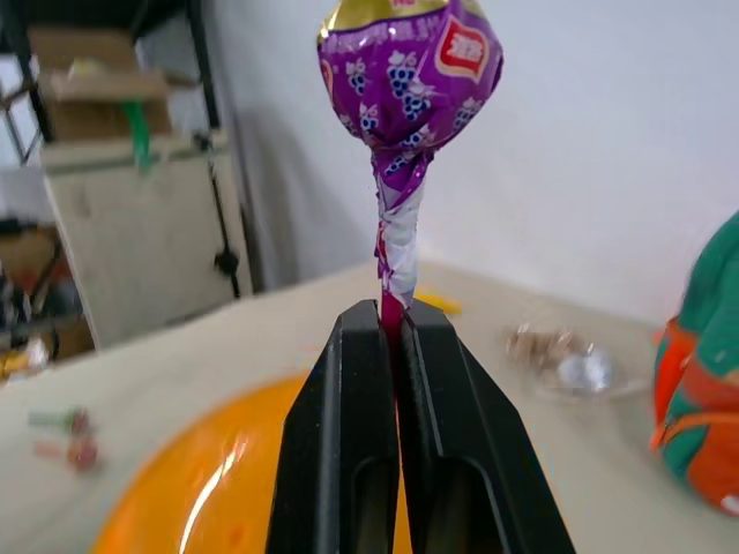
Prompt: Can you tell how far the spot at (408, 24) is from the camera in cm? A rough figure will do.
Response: 7

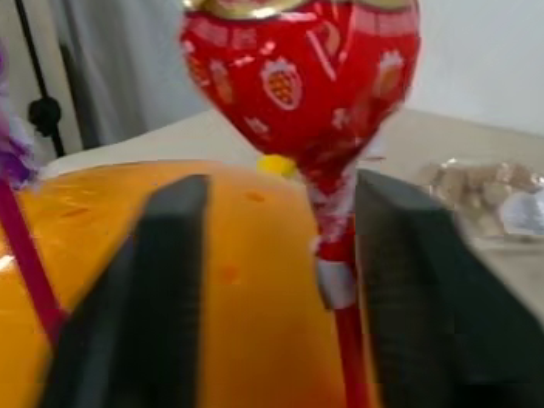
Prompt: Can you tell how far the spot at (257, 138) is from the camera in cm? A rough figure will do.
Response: 8

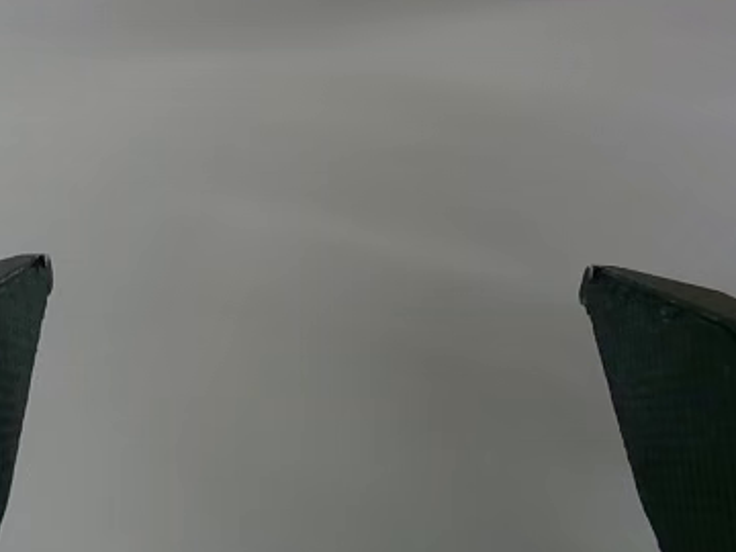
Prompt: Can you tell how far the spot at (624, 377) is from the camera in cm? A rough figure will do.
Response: 10

